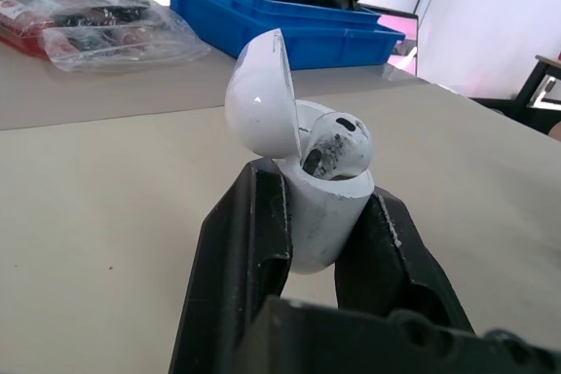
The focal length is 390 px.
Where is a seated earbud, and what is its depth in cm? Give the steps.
Position in the image: (341, 143)
Edges: (308, 140), (372, 155)
Span in the image = sqrt((372 - 308)^2 + (155 - 140)^2) = 66 px
Real span ≈ 1.3 cm
Depth = focal length * real span / span in the image = 390 * 1.3 / 66 = 7.7 cm
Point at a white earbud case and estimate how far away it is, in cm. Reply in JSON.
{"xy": [311, 205], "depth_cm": 7.2}
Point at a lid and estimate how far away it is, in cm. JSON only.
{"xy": [260, 96], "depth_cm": 6.3}
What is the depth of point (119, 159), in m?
0.255
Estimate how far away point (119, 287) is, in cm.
17.3
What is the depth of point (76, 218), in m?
0.201
